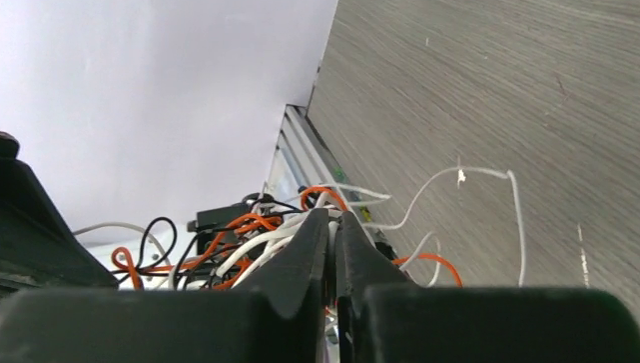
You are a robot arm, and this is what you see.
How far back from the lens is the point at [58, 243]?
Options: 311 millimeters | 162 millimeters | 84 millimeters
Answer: 162 millimeters
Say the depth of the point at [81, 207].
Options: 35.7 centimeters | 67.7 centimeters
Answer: 67.7 centimeters
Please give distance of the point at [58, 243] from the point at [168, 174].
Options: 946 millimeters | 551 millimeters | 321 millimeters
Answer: 551 millimeters
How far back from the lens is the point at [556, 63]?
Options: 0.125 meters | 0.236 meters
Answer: 0.236 meters
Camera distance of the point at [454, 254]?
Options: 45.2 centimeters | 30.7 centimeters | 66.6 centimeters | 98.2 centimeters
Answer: 30.7 centimeters
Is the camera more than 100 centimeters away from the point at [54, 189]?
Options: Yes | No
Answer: No
